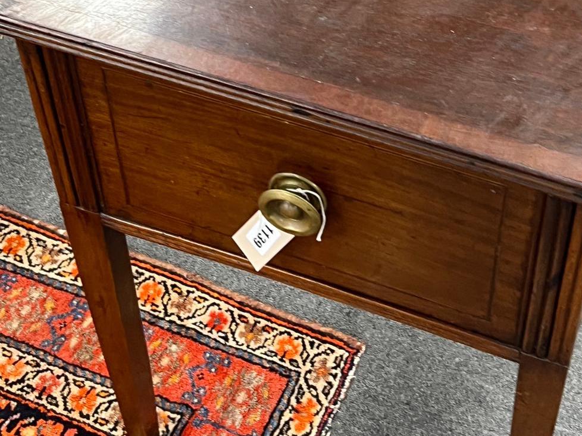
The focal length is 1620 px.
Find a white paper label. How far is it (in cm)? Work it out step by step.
Position in the image: (260, 240)
Opposite edges: (240, 228), (279, 251)
Span in the image = √((279 - 240)² + (251 - 228)²) = 45 px
Actual span ≈ 3.4 cm
Depth = focal length · actual span / span in the image = 1620 · 3.4 / 45 = 122.4 cm
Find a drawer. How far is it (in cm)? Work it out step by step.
Position in the image: (361, 184)
Opposite edges: (89, 120), (527, 275)
Span in the image = √((527 - 89)² + (275 - 120)²) = 465 px
Actual span ≈ 34.2 cm
Depth = focal length · actual span / span in the image = 1620 · 34.2 / 465 = 119.1 cm
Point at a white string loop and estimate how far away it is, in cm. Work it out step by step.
Position in the image: (321, 207)
Opposite edges: (300, 187), (322, 240)
Span in the image = √((322 - 300)² + (240 - 187)²) = 57 px
Actual span ≈ 4.2 cm
Depth = focal length · actual span / span in the image = 1620 · 4.2 / 57 = 119.4 cm
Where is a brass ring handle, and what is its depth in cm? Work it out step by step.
Position in the image: (291, 205)
Opposite edges: (268, 185), (319, 228)
Span in the image = √((319 - 268)² + (228 - 185)²) = 67 px
Actual span ≈ 4.8 cm
Depth = focal length · actual span / span in the image = 1620 · 4.8 / 67 = 116.1 cm
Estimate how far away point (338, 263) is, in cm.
123.4
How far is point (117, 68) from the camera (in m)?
1.173
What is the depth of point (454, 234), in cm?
116.5
